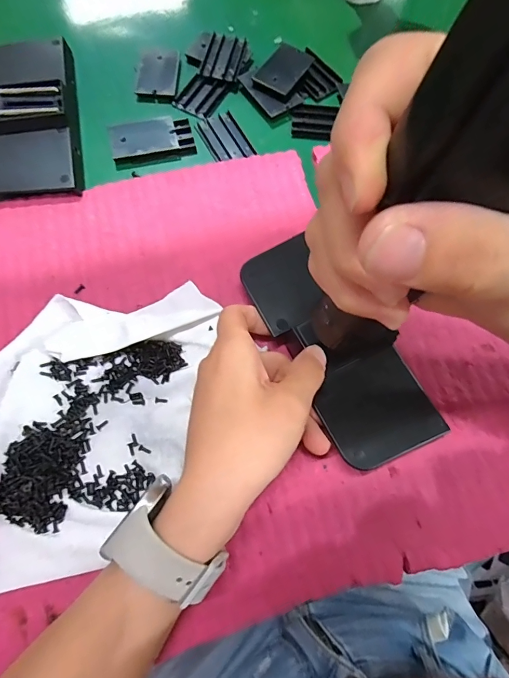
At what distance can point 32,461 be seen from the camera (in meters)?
0.247

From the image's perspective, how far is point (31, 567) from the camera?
23.6cm

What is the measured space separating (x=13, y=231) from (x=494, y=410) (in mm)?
372

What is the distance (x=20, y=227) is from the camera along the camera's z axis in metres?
0.307

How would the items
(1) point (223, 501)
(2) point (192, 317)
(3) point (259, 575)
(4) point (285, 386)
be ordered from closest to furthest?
(1) point (223, 501), (4) point (285, 386), (3) point (259, 575), (2) point (192, 317)

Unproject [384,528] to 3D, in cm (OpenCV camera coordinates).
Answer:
(8.0, 11.8, 25.1)

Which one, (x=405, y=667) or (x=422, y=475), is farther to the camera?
(x=405, y=667)

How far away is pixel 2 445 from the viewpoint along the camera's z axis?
0.249 meters

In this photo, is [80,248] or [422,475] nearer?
[422,475]

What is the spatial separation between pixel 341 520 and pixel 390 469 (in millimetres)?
45

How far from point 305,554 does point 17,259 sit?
11.21 inches

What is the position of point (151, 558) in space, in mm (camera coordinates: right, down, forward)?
(-46, 98, 181)

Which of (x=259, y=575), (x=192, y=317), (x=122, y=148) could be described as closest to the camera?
(x=259, y=575)

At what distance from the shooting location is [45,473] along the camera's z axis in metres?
0.245

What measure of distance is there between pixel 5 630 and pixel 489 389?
1.094 ft

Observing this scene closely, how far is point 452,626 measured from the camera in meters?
0.370

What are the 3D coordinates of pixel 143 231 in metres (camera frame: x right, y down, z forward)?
(-0.086, -0.083, 0.312)

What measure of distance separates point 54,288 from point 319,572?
0.260 meters

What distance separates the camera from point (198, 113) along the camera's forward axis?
35.7cm

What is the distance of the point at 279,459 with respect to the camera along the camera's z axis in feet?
0.648

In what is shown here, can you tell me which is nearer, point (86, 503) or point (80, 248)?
point (86, 503)

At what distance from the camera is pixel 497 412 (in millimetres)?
277

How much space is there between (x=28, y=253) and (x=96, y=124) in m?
0.136
